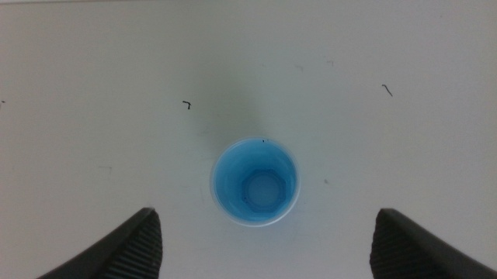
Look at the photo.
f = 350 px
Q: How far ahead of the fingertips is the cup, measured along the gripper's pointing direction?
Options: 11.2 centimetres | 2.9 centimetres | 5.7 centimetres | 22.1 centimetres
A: 22.1 centimetres
